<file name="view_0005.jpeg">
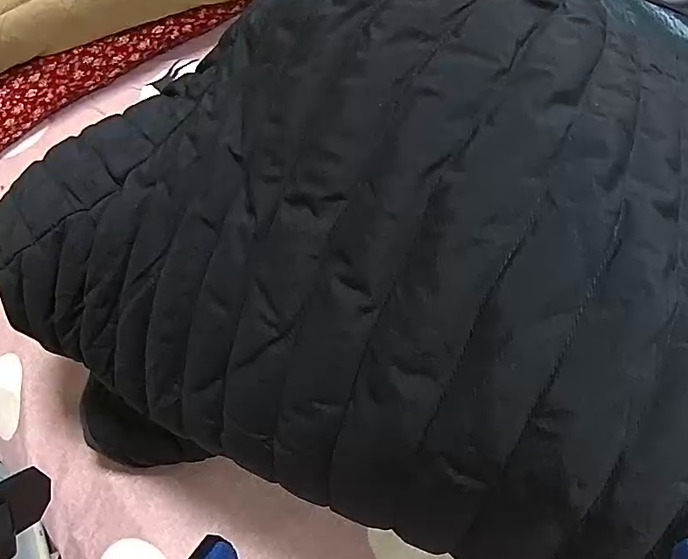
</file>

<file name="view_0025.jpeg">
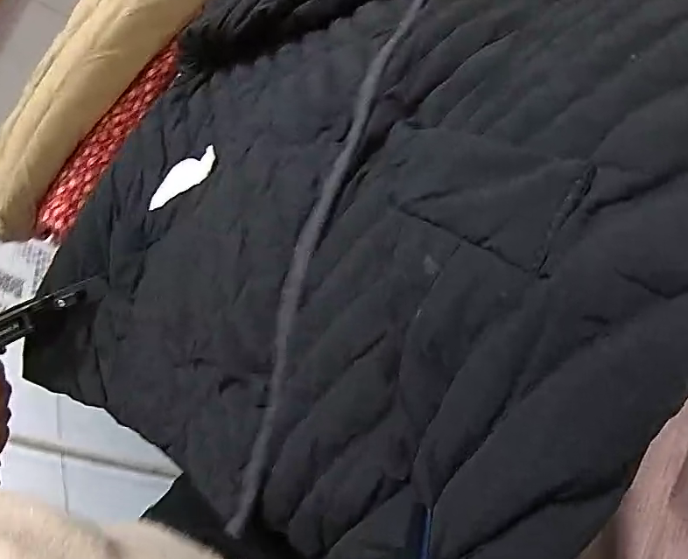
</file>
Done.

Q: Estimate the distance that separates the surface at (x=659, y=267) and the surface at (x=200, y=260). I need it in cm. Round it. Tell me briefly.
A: ~25 centimeters
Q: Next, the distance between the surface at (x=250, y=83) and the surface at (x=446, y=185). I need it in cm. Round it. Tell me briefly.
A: Roughly 27 centimeters in a straight line.
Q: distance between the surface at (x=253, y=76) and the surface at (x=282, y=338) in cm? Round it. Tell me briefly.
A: Approximately 26 centimeters.
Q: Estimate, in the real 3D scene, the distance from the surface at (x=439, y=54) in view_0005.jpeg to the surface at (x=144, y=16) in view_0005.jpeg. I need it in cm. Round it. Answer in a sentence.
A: It comes to 58 centimeters.
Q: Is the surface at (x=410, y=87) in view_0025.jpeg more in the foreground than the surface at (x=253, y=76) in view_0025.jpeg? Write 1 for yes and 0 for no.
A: 1
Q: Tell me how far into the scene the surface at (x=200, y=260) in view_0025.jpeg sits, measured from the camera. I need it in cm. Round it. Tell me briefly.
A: Maybe 30 centimeters.
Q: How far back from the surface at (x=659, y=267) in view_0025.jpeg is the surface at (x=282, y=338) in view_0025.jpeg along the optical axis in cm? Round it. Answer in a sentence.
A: My estimate is 12 centimeters.
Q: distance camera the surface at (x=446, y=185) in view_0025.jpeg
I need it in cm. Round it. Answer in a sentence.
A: I'd say 18 centimeters.
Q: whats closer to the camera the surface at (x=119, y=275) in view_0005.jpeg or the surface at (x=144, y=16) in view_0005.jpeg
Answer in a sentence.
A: That would be the surface at (x=119, y=275) in view_0005.jpeg.
